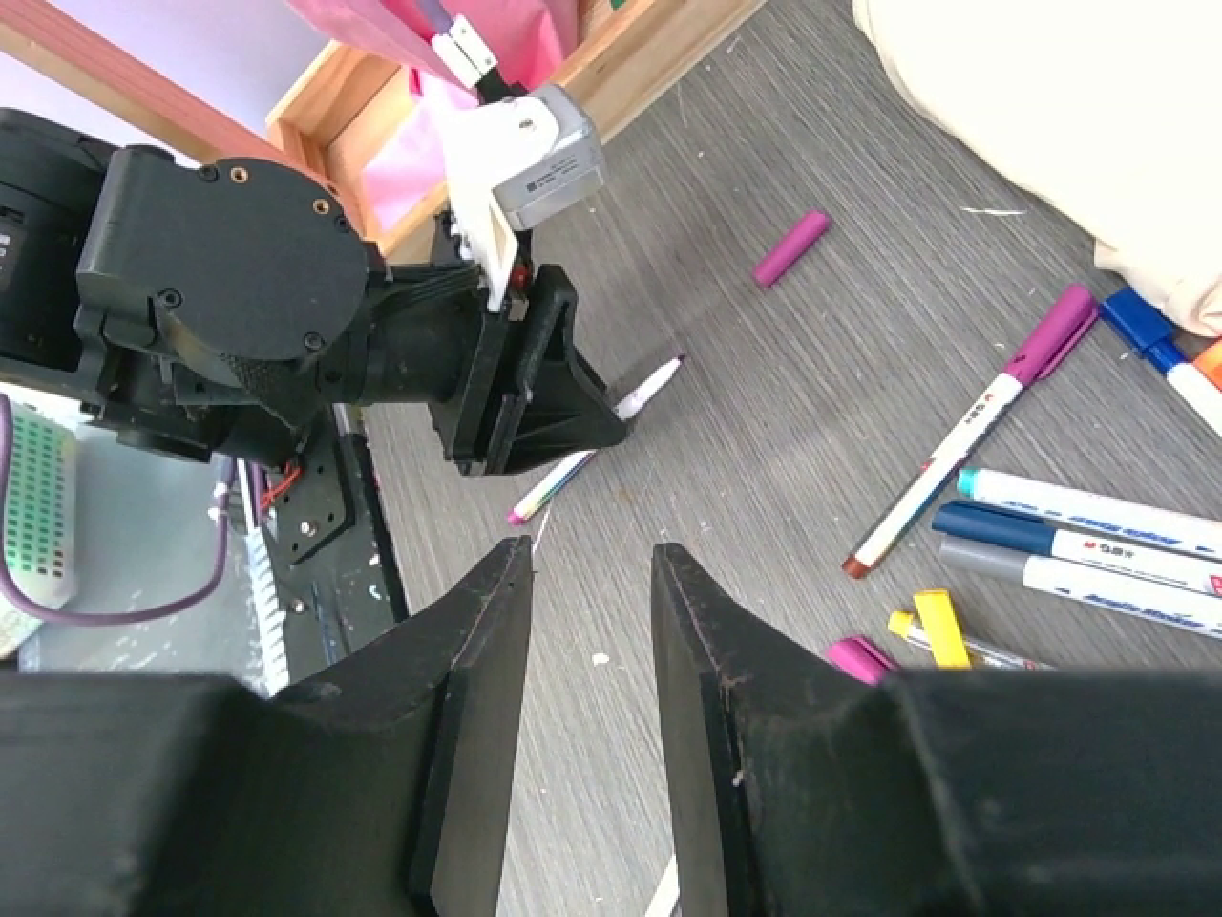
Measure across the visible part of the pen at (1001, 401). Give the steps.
True span ≈ 13.8 cm
Edge pixels: (858, 577), (1089, 294)
Span in the image = √((1089 - 858)² + (577 - 294)²) = 365 px
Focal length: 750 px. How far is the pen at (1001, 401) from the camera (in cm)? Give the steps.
Distance from the camera = focal length · true span / span in the image = 750 · 13.8 / 365 = 28.4 cm
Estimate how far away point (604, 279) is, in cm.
43.1
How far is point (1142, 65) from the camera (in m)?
0.26
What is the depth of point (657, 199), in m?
0.42
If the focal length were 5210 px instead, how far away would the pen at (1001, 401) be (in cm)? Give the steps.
Distance from the camera = focal length · true span / span in the image = 5210 · 13.8 / 365 = 197.0 cm
